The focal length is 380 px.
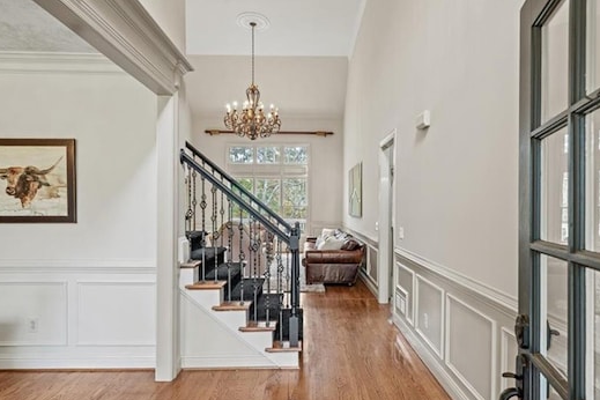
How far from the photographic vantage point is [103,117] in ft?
10.9

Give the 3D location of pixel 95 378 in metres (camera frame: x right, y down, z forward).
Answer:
(-1.63, 1.43, 3.11)

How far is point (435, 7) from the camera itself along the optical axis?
9.90ft

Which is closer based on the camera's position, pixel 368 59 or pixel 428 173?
pixel 428 173

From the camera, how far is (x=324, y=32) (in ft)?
24.6

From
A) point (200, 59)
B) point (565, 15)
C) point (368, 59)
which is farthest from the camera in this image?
point (200, 59)

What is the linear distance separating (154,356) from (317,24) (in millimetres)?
6229

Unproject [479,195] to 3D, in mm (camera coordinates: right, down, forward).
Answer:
(1074, -24, 2228)

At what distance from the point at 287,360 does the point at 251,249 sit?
3.27 ft

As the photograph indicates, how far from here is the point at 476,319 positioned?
88.5 inches

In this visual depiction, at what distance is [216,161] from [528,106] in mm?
9506

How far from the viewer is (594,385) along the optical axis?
714 mm

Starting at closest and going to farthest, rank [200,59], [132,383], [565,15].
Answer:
1. [565,15]
2. [132,383]
3. [200,59]

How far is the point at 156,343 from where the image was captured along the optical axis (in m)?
3.06

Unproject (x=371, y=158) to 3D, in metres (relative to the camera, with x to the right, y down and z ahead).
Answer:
(1.13, -0.64, 5.94)

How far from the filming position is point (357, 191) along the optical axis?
7.16m

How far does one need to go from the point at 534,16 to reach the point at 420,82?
2535 millimetres

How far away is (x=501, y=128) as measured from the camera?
1.99 meters

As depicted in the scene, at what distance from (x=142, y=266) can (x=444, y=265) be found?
2456 mm

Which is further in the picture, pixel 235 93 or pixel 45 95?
pixel 235 93

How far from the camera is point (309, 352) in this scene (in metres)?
3.55

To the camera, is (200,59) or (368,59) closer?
(368,59)

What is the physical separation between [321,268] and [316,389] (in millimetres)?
3393
